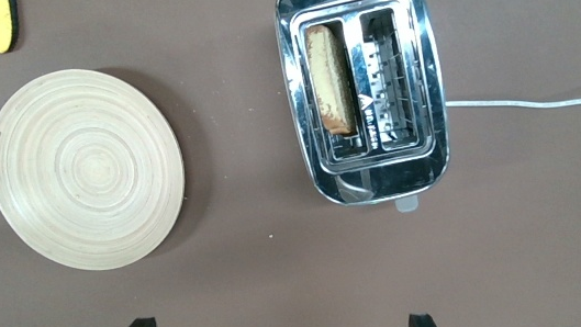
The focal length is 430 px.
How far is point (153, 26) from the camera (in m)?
0.616
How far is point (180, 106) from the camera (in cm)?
63.7
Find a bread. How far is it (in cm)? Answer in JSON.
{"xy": [330, 78], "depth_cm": 43.2}
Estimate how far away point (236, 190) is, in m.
0.654
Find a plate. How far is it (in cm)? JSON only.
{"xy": [86, 177], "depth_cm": 65.8}
